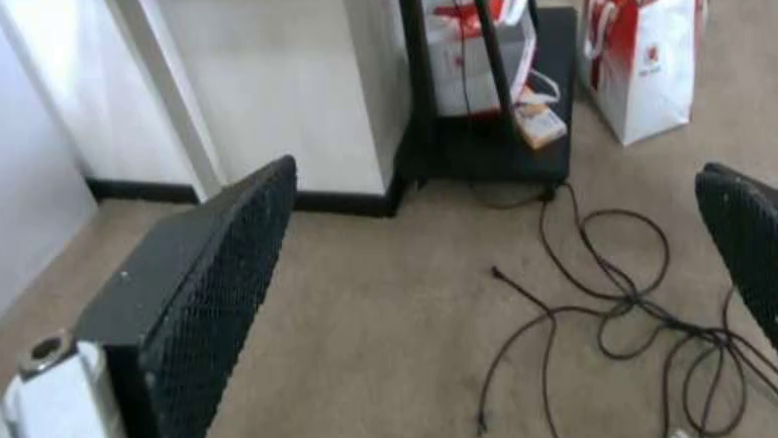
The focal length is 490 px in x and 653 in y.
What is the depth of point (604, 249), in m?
1.02
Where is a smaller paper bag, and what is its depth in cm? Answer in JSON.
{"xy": [649, 38], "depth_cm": 110.5}
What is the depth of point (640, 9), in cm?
106.3
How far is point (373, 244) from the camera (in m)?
1.12
